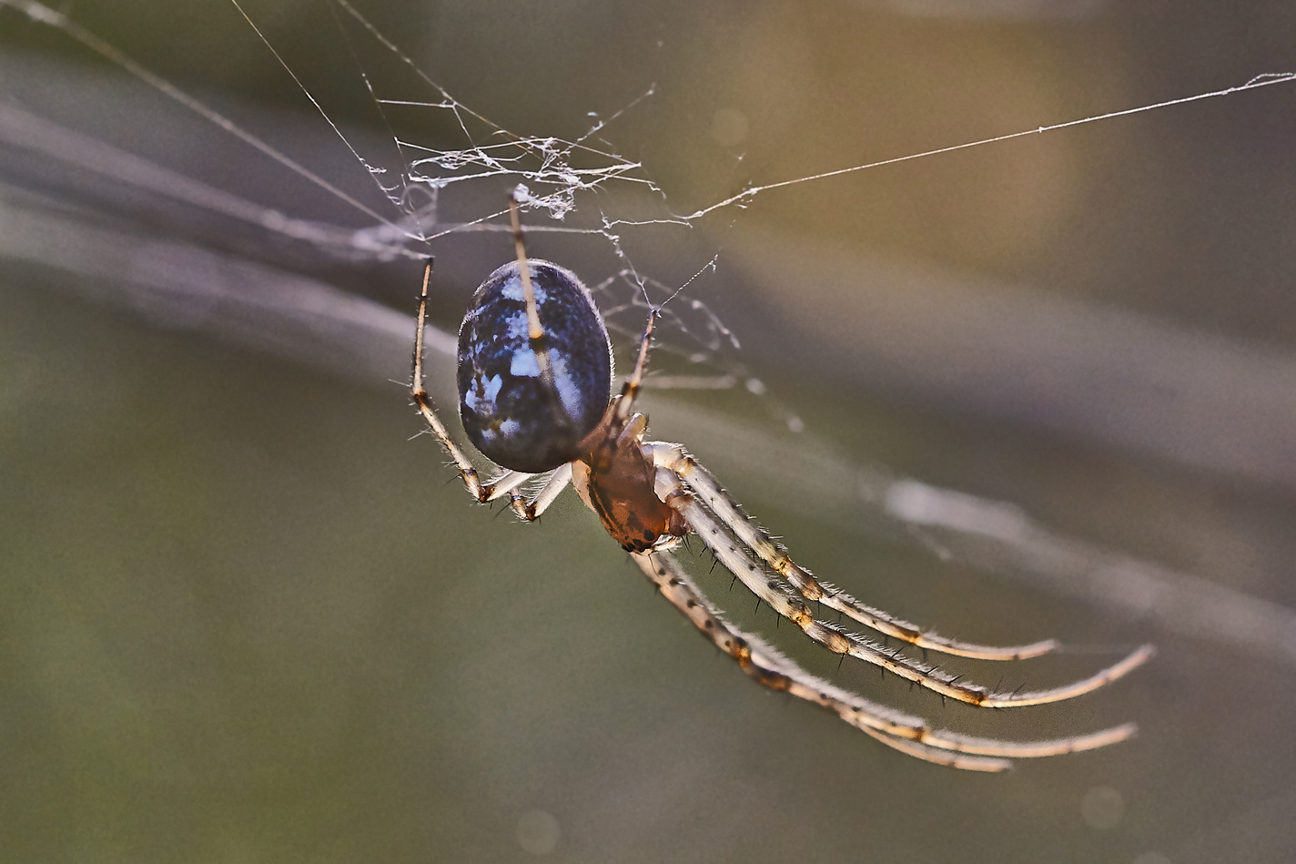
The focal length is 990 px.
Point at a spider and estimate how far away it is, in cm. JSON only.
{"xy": [678, 500], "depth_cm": 2.2}
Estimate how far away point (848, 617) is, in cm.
2.3
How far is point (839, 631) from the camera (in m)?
0.022
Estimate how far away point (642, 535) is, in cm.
2.2
